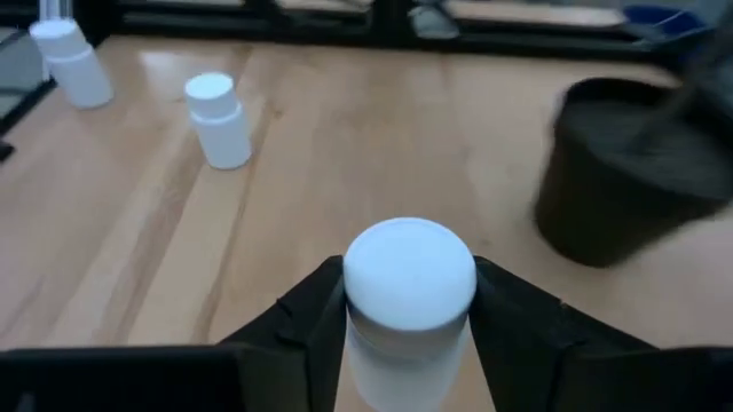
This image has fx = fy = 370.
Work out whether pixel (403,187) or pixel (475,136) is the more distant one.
pixel (475,136)
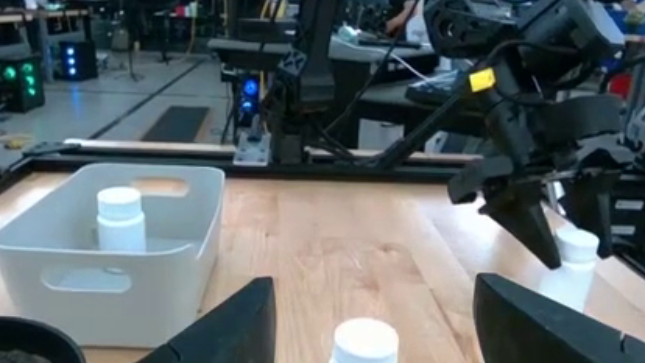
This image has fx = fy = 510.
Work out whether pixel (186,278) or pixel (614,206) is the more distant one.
pixel (614,206)
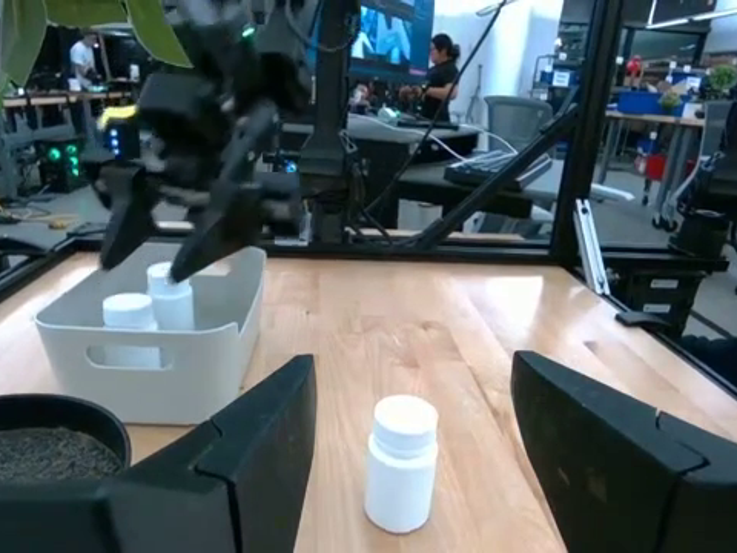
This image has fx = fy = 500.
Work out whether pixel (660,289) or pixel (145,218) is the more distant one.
pixel (660,289)
